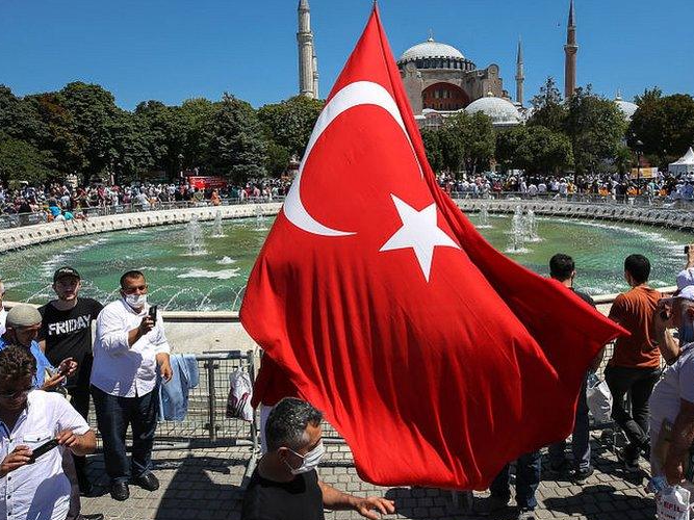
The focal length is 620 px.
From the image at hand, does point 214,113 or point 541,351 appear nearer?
point 541,351

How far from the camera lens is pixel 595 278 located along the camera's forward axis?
610 inches

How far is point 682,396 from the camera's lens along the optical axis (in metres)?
3.39

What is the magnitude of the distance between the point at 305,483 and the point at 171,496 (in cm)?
294

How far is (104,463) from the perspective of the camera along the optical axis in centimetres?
557

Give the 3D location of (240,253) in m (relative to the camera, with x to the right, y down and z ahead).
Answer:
(-3.62, -0.23, 21.30)

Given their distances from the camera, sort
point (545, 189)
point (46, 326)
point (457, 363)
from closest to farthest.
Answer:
point (457, 363) < point (46, 326) < point (545, 189)

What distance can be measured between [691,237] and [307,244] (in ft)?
77.4

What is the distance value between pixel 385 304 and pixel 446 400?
2.40 ft

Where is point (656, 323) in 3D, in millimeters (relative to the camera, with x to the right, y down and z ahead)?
(1918, 396, 3766)

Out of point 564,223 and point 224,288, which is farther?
point 564,223

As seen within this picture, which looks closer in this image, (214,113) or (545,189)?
(545,189)

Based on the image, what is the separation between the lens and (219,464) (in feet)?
18.0

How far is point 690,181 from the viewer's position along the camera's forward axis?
30.8 meters

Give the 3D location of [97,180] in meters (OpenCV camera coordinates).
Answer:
(-25.18, -8.04, 63.50)

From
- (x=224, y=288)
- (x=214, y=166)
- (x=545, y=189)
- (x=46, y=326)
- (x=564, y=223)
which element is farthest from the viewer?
(x=214, y=166)

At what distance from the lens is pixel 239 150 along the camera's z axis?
5259 centimetres

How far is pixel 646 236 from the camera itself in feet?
78.5

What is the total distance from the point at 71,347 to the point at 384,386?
2.85 m

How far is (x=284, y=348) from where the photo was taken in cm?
393

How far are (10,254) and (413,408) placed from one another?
2255 cm

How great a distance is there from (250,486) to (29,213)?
2688 centimetres

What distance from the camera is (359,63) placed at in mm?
4957
